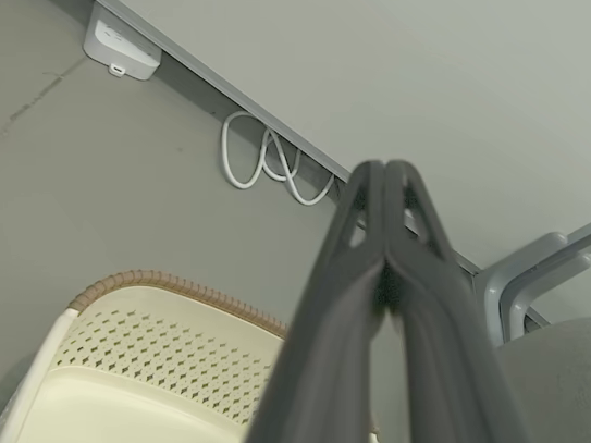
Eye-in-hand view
**Question:** Where along the depth axis is point x=22, y=146, counting from the camera? Roughly is fine.
**Answer:** Estimated at 0.61 m.

**Question:** Is point x=426, y=130 further away from the camera than point x=4, y=106? Answer yes or no.
**Answer:** yes

**Question:** how far between point x=529, y=16 and point x=4, y=106
Roughly is fine.
**Answer:** approx 0.61 m

**Question:** In the actual world, point x=130, y=361 is how far from point x=100, y=332? Roughly is fine.
**Answer:** 0.05 m or so.

**Question:** Point x=529, y=16 or point x=100, y=332: which one is nearer the camera?
**Answer:** Point x=100, y=332 is nearer the lens.

